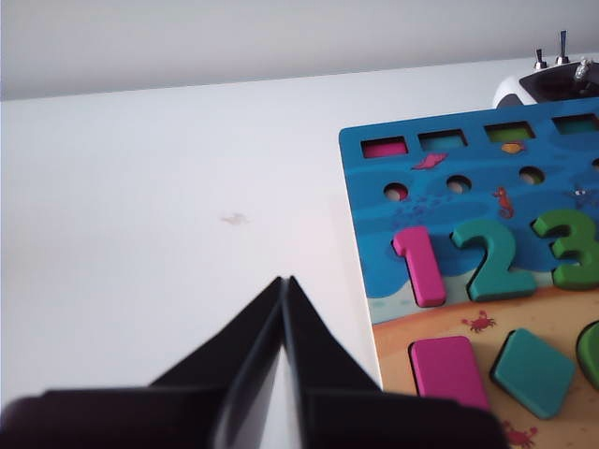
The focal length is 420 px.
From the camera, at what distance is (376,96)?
1.403 ft

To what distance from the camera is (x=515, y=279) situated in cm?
17.8

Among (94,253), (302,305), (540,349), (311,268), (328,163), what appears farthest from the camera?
(328,163)

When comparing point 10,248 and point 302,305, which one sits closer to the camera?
point 302,305

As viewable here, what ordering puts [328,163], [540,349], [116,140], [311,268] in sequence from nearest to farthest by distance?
[540,349] < [311,268] < [328,163] < [116,140]

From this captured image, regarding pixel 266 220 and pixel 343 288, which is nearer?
pixel 343 288

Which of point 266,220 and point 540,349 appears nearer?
point 540,349

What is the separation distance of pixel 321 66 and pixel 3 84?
35.8 cm

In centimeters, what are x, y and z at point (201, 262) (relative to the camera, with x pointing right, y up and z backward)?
(-6.3, -2.2, -25.4)

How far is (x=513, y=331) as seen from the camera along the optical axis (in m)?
0.171

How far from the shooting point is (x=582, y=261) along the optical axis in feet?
0.602

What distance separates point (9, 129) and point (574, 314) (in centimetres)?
48.6

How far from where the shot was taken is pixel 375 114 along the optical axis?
39.9 centimetres

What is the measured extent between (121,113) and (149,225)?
197mm

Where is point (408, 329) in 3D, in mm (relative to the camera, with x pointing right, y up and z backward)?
(41, -43, -174)

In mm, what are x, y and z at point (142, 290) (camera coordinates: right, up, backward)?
(-93, -37, -240)

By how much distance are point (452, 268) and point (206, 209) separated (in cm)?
17.6

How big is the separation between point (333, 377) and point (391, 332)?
110 millimetres

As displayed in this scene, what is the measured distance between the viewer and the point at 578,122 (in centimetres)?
23.7

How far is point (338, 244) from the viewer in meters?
0.256

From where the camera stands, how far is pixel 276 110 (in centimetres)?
41.5

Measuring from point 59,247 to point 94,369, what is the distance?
0.361 ft

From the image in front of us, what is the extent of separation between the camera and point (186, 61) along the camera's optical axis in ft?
1.577
